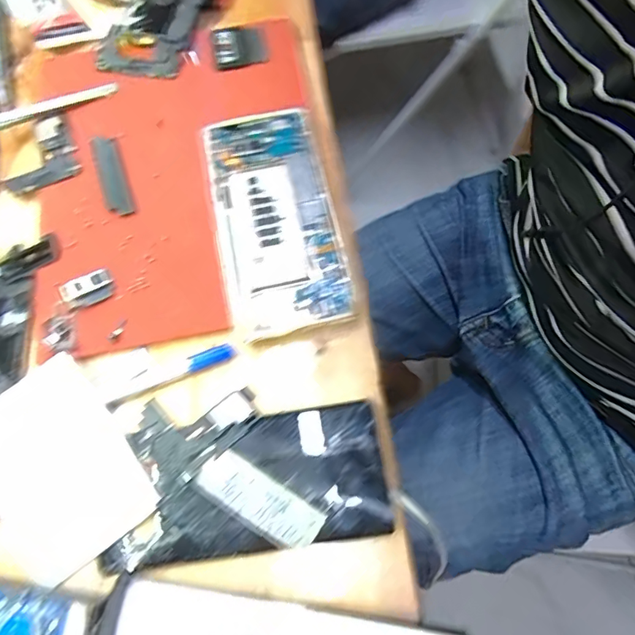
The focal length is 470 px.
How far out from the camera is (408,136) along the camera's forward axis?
121.3cm

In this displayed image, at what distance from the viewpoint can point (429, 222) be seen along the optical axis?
501 millimetres

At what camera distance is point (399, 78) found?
111.3cm

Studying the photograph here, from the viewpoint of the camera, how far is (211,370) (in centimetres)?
28.0

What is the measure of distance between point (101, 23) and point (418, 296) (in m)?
0.380

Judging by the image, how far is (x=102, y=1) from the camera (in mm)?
387

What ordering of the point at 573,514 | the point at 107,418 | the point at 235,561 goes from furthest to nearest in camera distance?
1. the point at 573,514
2. the point at 107,418
3. the point at 235,561

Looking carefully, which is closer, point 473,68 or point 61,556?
point 61,556

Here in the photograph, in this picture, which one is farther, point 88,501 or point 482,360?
point 482,360

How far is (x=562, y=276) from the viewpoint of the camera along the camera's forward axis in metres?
0.332

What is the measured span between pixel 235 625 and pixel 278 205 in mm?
236

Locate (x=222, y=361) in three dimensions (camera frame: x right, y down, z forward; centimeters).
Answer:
(-5.6, 2.6, 28.0)

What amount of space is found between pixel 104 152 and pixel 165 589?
10.99 inches

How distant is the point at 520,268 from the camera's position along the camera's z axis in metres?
0.427

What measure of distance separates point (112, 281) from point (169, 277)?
0.034 meters

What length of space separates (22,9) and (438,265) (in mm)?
426

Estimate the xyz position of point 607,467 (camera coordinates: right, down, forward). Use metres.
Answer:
(0.242, 0.126, 0.393)

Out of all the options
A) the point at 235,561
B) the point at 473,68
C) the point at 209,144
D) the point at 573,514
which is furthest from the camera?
the point at 473,68

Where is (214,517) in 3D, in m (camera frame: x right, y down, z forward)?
(-0.055, 0.106, 0.250)

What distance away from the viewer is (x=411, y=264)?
1.625ft

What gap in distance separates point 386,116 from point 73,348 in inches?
41.57

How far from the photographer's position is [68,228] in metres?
0.309
